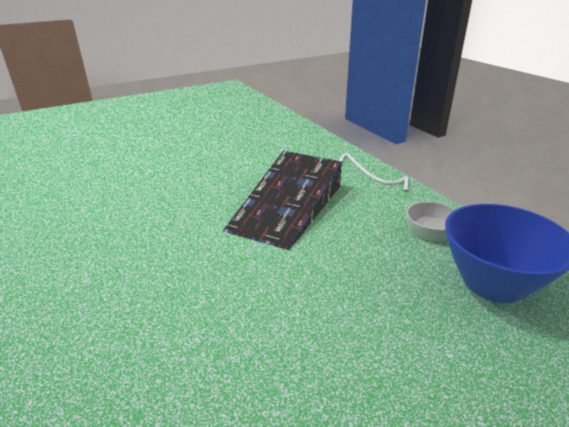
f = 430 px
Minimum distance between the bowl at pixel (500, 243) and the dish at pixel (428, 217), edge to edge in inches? roughly 1.2 inches
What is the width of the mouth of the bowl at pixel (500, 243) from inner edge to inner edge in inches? roughly 4.8 inches
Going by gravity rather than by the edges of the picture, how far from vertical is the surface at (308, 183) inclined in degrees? roughly 77 deg
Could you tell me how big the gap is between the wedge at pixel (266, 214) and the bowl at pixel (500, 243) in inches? roughly 7.1 inches
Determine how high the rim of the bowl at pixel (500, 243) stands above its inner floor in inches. roughly 2.4 inches
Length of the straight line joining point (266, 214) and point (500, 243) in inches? roughly 11.7 inches
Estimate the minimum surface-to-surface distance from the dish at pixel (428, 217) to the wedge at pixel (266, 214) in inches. roughly 4.6 inches
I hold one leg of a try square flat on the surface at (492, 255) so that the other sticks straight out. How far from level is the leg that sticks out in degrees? roughly 30 deg
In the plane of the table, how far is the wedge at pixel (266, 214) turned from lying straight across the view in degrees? roughly 64 deg
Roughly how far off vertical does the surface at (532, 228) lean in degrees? roughly 22 deg
